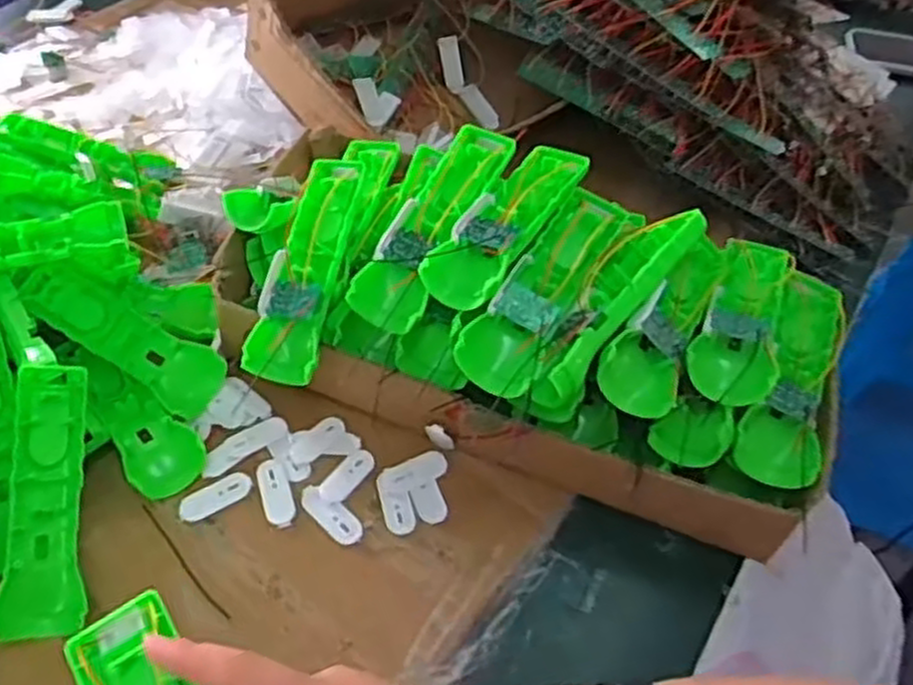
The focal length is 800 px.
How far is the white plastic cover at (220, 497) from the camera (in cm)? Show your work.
Edges: (179, 516), (251, 479)
Real span ≈ 5.6 cm
Span in the image = sqrt((251 - 179)^2 + (516 - 479)^2) = 81 px
Depth = focal length * real span / span in the image = 800 * 5.6 / 81 = 55.3 cm
